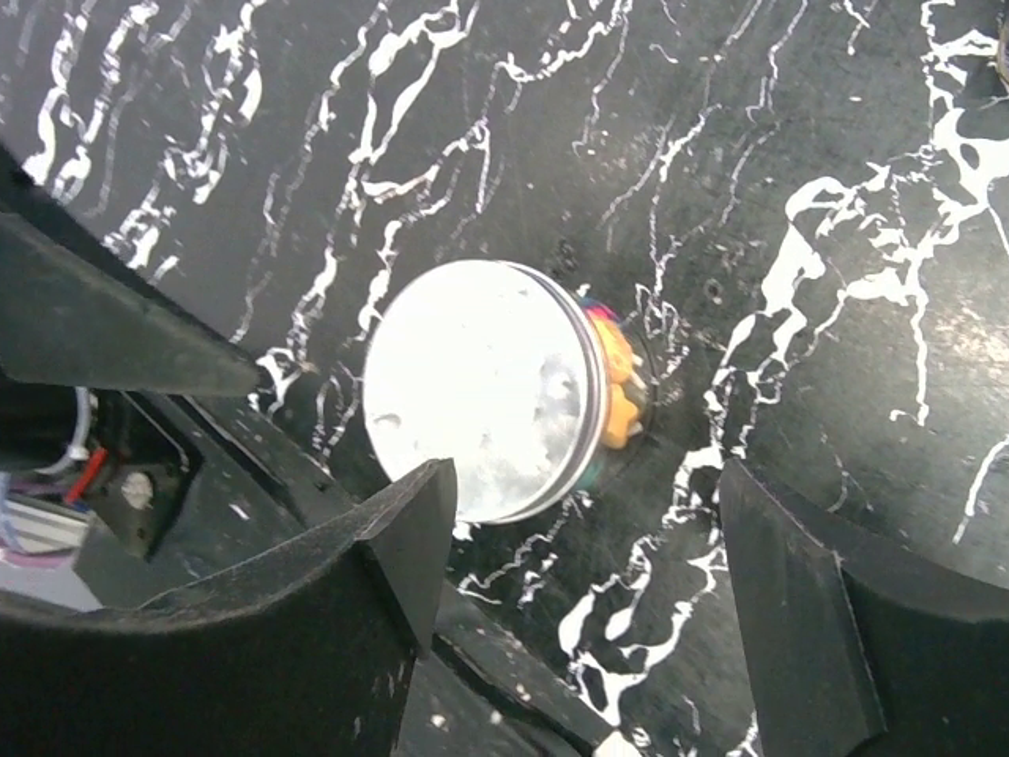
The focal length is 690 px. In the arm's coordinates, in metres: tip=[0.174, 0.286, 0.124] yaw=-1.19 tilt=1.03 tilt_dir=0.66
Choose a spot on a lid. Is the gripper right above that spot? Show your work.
Lid: pixel (480, 390)
Spot straight below the gripper: (712, 462)
Gap right in the image ~ -0.056 m
Gap up in the image ~ 0.025 m
Image right, in the arm's axes = (cos(yaw), sin(yaw)) = (cos(-1.19), sin(-1.19)) = (0.372, -0.928)
Image up, in the arm's axes = (-sin(yaw), cos(yaw)) = (0.928, 0.372)
Move = gap right * image right + gap up * image up = -0.056 * (0.372, -0.928) + 0.025 * (0.928, 0.372) = (0.002, 0.061) m
New position = tip + move = (0.174, 0.286) + (0.002, 0.061) = (0.176, 0.347) m
Distance to move = sqrt(0.002**2 + 0.061**2) = 0.061 m
Lined up (within 0.02 m)? 0.061 >= 0.02, so no
